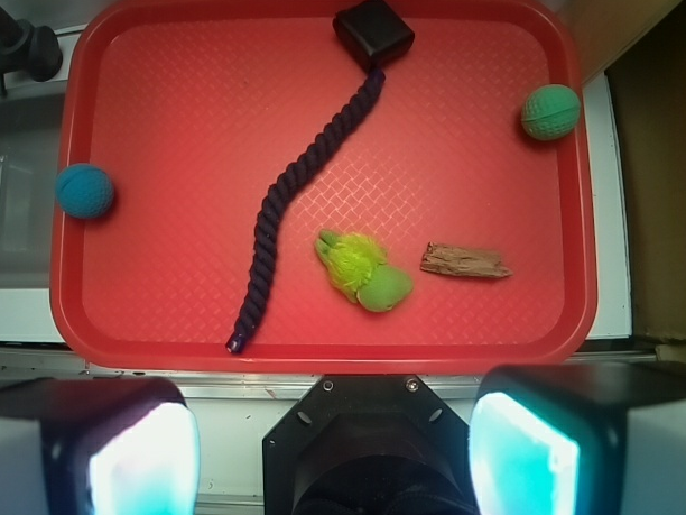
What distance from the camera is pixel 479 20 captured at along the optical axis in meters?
0.330

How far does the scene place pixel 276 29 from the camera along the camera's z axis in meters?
0.326

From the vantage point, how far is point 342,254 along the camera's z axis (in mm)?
287

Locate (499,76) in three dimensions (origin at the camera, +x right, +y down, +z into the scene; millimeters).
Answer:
(139, -160, 329)

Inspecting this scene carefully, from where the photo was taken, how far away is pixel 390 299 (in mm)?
287

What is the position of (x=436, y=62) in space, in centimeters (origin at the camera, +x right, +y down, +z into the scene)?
(8.2, -17.1, 32.6)

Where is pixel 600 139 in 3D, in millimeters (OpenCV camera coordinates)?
(236, -108, 336)

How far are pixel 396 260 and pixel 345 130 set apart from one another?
11.8 cm

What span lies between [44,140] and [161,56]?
13.8cm

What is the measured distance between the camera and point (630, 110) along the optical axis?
31.9 cm

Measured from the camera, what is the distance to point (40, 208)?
314mm

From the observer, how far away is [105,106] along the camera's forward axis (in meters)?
0.312

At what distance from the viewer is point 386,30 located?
0.999 ft

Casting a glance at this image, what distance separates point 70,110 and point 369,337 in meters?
0.327

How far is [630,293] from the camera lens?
1.067 feet

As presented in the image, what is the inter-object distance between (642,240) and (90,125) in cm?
49.6

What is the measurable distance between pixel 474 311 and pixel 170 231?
26.5cm

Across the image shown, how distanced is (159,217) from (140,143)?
2.73 inches
